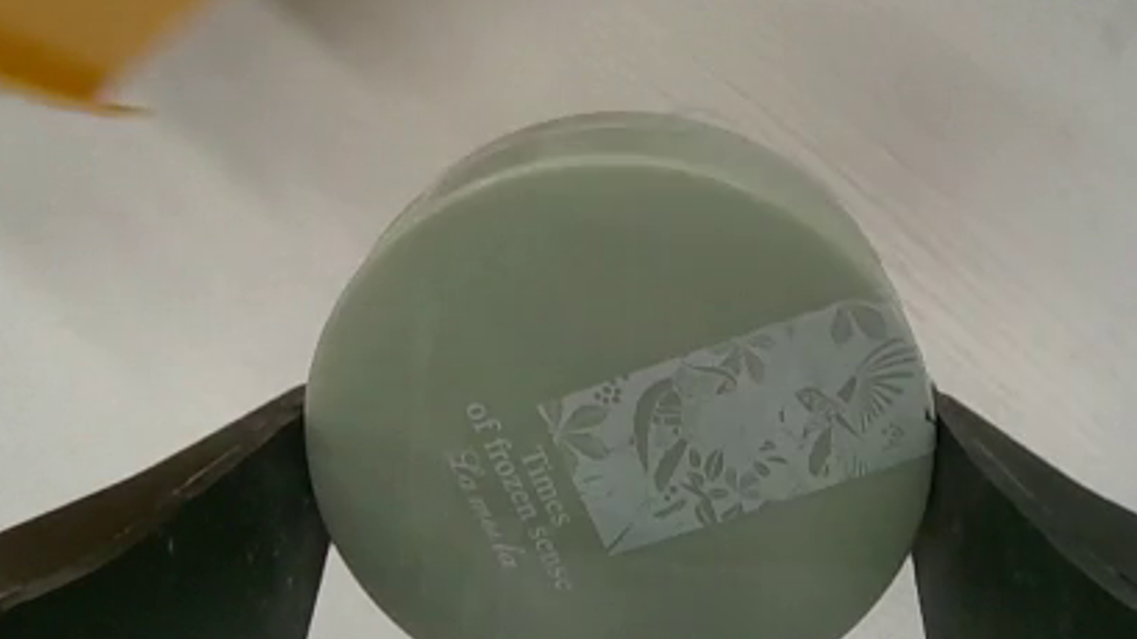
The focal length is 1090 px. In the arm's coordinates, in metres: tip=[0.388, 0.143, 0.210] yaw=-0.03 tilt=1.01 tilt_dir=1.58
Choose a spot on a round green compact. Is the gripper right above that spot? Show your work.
Round green compact: pixel (624, 409)
Spot straight below the gripper: (624, 415)
Gap right in the picture ≈ 0.003 m
Gap up in the picture ≈ 0.000 m
Picture right, in the arm's axes = (cos(yaw), sin(yaw)) = (cos(-0.03), sin(-0.03)) = (1.000, -0.030)
Picture up, in the arm's axes = (-sin(yaw), cos(yaw)) = (0.030, 1.000)
Move = gap right × picture right + gap up × picture up = 0.003 × (1.000, -0.030) + 0.000 × (0.030, 1.000) = (0.003, 0.000) m
New position = tip + move = (0.388, 0.143) + (0.003, 0.000) = (0.391, 0.143) m
Distance to move = √(0.003² + 0.000²) = 0.003 m
Lined up (within 0.02 m)? 0.003 < 0.02, so yes
